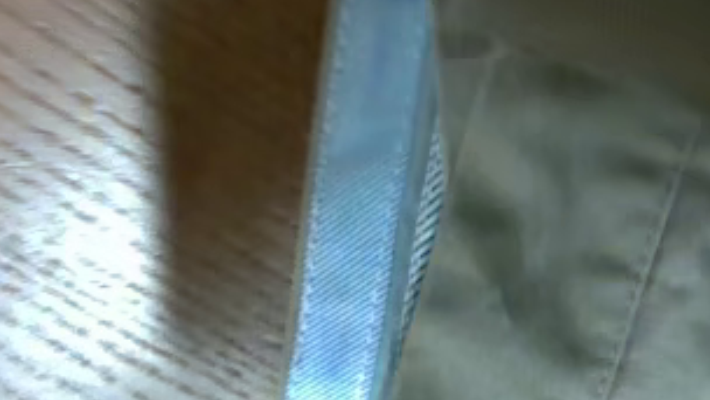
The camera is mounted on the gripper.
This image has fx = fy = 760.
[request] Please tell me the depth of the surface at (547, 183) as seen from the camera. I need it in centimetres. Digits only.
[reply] 13.0
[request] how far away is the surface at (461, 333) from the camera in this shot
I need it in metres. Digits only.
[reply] 0.138
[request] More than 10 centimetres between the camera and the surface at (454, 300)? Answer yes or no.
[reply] yes
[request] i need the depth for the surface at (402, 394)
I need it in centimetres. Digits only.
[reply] 14.2
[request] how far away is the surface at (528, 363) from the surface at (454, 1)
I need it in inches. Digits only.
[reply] 2.6
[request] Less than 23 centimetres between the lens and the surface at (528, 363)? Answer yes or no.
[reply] yes
